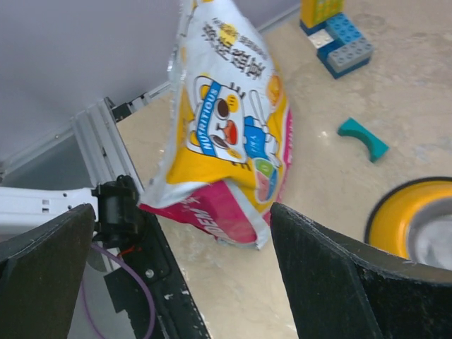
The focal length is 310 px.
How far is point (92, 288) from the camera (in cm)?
53.5
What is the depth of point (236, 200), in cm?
34.8
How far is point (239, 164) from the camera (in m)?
0.34
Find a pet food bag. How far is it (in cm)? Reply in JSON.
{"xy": [213, 191], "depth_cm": 32.8}
